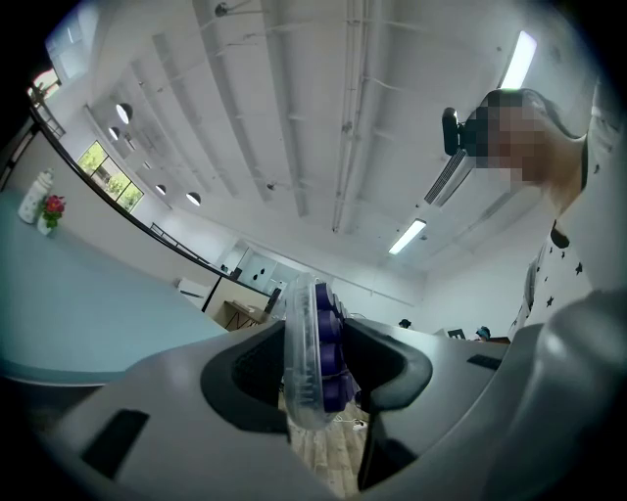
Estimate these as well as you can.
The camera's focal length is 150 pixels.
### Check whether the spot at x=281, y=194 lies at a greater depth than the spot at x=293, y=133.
Yes

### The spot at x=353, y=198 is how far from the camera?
9.5 feet

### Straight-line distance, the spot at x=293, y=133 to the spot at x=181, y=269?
9.3 feet

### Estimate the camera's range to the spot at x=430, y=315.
9.1 feet

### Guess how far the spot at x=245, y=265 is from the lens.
19.0 feet

